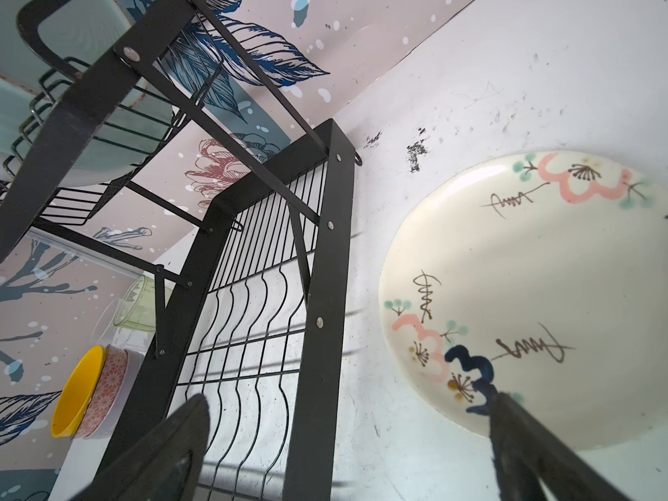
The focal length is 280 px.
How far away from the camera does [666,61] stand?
19.7 centimetres

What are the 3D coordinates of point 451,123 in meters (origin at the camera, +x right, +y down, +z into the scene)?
(0.137, -0.138, 0.316)

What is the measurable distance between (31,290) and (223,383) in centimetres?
68.0

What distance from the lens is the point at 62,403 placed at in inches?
17.07

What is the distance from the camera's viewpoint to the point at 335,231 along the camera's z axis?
287 mm

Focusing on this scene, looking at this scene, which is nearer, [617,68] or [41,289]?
[617,68]

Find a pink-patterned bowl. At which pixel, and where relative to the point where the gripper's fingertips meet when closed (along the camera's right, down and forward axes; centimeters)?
[108,381], offset (-31.1, 11.8, 30.9)

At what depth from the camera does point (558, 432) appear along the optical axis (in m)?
0.142

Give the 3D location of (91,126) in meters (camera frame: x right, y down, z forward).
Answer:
(-0.125, -0.061, 0.152)

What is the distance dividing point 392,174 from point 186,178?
54.3 cm

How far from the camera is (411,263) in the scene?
25.1 cm

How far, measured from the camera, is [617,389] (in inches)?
5.28

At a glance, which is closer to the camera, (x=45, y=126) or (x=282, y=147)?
(x=45, y=126)

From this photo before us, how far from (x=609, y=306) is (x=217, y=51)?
0.591 meters

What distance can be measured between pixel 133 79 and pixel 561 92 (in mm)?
337

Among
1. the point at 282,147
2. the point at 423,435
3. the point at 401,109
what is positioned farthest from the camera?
the point at 282,147

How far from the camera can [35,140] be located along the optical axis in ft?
0.522

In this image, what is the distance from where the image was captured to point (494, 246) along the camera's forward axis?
215 millimetres
